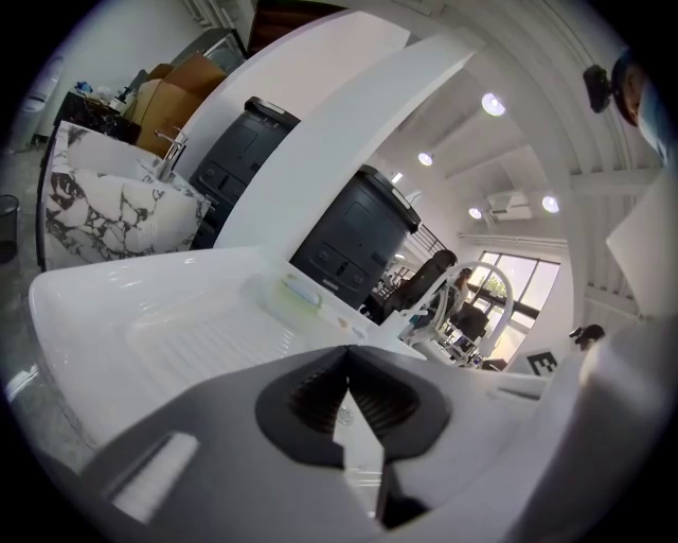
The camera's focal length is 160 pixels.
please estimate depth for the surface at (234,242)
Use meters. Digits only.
0.431
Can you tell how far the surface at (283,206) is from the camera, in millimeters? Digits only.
423
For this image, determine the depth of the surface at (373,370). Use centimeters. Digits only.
7.8
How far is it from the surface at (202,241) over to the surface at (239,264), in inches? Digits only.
27.9
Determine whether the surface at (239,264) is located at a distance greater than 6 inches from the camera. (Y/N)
Y
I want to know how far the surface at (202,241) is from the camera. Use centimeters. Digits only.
71.4
